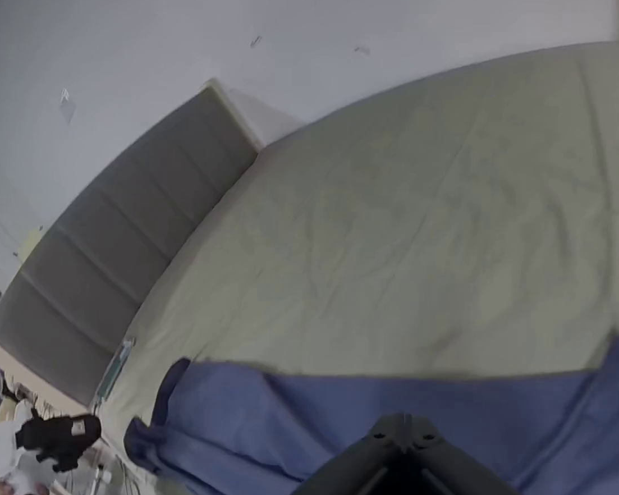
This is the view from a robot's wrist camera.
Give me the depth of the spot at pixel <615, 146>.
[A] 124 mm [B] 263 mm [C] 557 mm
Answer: [B]
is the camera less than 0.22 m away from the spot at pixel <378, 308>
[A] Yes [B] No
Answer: [B]
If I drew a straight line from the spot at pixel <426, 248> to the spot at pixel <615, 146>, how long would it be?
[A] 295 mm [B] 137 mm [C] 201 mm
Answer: [A]
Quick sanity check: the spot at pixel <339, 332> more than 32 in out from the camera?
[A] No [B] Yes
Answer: [A]
